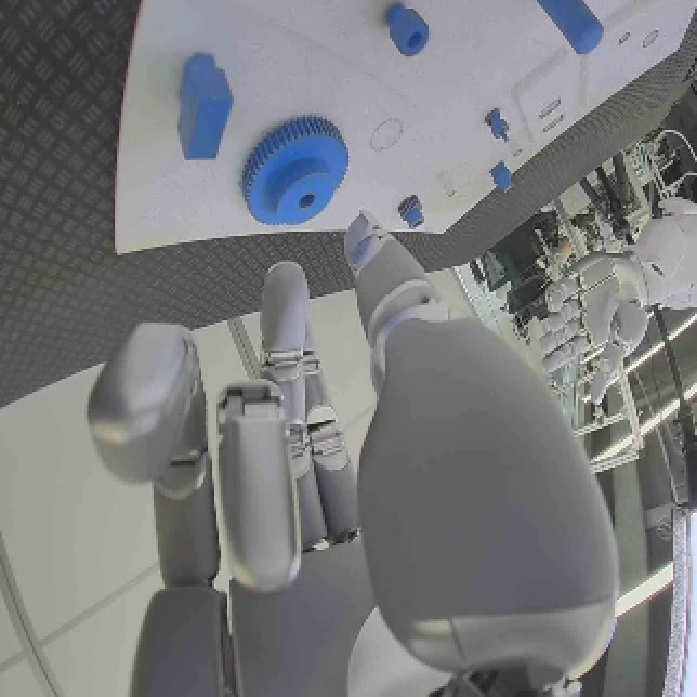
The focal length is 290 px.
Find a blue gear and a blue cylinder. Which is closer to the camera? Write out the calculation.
Blue gear: at (301, 163), depth ≈ 12.8 cm
Blue cylinder: at (410, 42), depth ≈ 8.3 cm
Compare the depths: 8.3 < 12.8
Closer to the camera: blue cylinder
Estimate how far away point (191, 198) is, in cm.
12.5
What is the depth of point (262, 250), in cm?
21.6
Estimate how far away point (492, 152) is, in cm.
25.6
